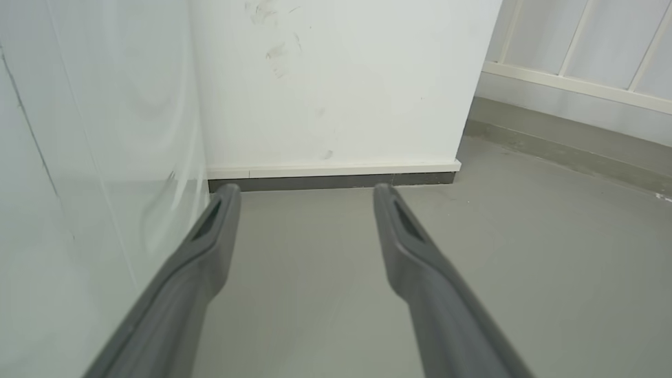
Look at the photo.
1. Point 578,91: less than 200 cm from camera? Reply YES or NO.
YES
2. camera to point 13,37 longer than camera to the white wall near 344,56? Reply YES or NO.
NO
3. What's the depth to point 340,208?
90.7 cm
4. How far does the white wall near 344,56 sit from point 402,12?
15.7 cm
